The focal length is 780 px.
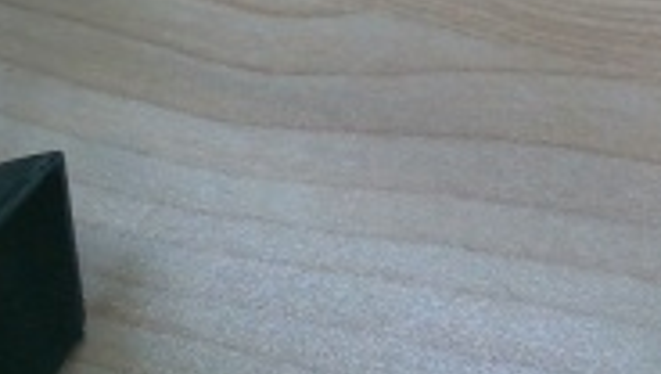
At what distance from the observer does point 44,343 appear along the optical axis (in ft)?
0.262

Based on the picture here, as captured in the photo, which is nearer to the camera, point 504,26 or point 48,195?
point 48,195

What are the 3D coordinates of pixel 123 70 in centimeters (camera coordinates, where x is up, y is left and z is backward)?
(1.7, 3.0, -11.5)

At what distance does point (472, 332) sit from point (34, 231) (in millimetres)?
52

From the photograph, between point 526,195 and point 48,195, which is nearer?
point 48,195

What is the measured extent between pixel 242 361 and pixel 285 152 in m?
0.028

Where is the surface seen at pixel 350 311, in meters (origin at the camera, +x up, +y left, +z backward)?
(-0.015, -0.003, -0.099)

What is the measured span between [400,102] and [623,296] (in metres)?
0.039

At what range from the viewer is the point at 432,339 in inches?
3.81

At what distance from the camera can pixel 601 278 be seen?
0.323 feet

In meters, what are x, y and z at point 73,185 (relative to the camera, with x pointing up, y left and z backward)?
(0.000, 0.034, -0.108)

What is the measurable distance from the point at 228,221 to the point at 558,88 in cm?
5.0

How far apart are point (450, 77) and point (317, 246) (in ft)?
0.102

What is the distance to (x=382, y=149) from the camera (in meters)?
0.107

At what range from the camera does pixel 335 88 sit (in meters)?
0.111

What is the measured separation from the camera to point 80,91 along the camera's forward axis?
0.114 meters

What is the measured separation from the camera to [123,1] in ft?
0.393

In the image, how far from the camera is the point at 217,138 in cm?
11.0

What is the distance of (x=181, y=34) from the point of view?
11.7cm
